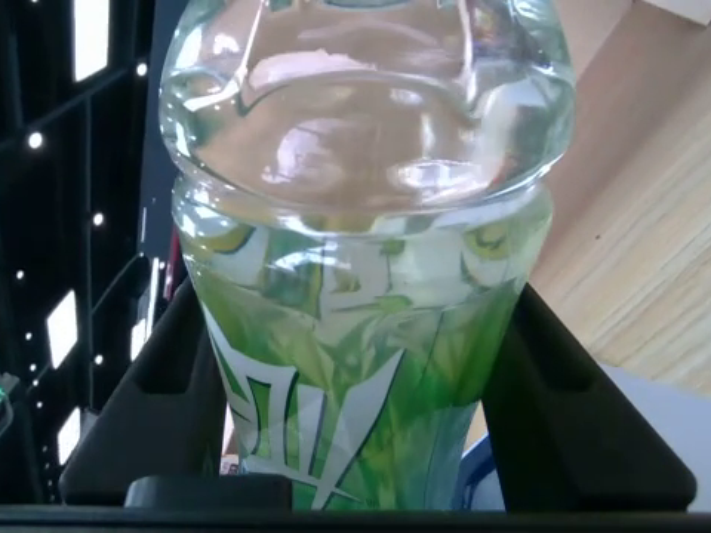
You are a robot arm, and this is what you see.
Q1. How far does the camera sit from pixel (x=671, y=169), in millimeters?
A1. Roughly 273 millimeters.

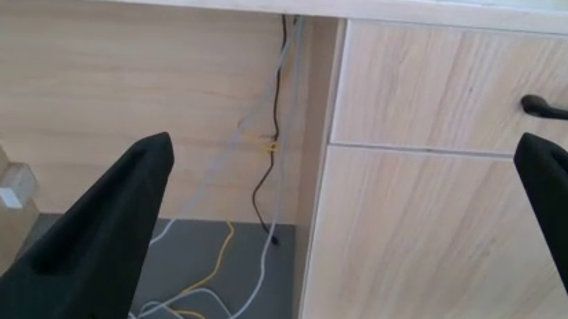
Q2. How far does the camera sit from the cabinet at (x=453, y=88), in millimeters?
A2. Roughly 372 millimeters.

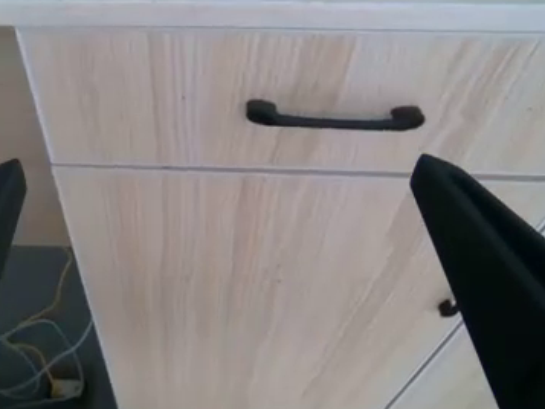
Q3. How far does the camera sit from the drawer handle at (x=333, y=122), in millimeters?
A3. Roughly 379 millimeters.

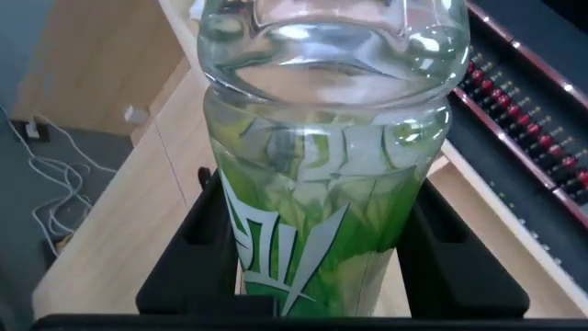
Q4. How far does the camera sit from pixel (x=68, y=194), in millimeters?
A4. Roughly 1176 millimeters.

